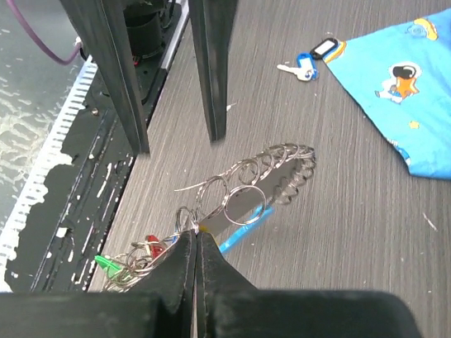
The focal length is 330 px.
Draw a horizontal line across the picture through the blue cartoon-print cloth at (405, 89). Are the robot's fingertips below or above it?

below

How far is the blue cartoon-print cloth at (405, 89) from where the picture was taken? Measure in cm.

44.7

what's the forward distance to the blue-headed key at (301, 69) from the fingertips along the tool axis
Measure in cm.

37.1

